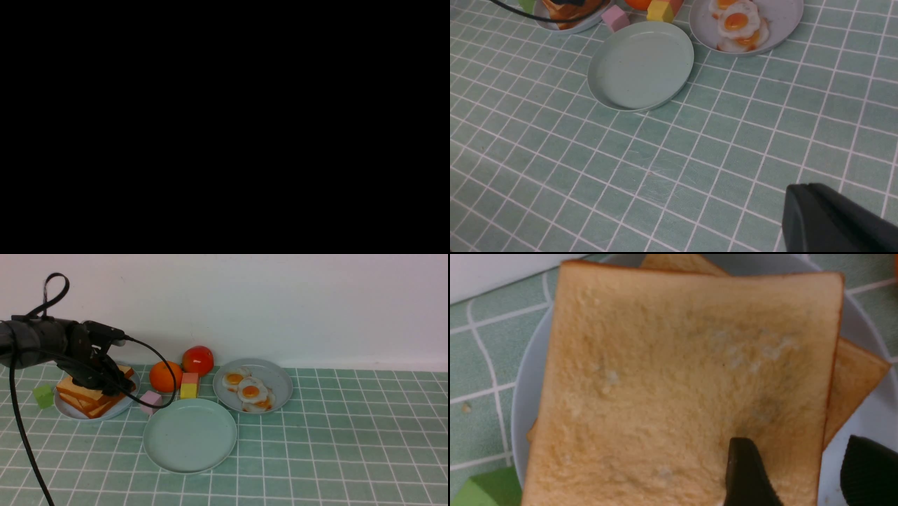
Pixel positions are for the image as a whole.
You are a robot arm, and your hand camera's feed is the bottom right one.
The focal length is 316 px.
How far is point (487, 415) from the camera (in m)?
0.18
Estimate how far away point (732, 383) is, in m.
0.13
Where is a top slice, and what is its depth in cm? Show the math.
Position in the image: (677, 376)
Opposite edges: (543, 383), (827, 396)
Span in pixels = sqrt((827 - 543)^2 + (396 - 383)^2) = 284 px
True span ≈ 11.5 cm
Depth = focal length * true span / span in pixels = 316 * 11.5 / 284 = 12.8 cm
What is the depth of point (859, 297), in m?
0.17
